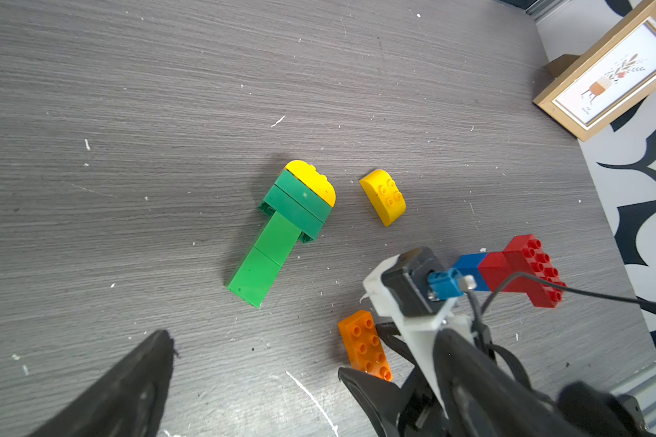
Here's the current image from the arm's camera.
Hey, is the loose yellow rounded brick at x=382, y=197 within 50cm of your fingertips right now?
Yep
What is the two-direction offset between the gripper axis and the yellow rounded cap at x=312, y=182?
Right: 1cm, down: 3cm
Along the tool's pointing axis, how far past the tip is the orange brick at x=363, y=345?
11cm
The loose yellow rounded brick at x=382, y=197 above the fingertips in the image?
Yep
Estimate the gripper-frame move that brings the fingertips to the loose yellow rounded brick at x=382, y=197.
Right: 10cm, down: 6cm, forward: 23cm
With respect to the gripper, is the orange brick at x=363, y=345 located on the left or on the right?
Right
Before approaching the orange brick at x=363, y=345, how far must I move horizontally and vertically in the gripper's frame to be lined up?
Right: 6cm, down: 15cm
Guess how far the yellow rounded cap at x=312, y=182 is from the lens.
28cm
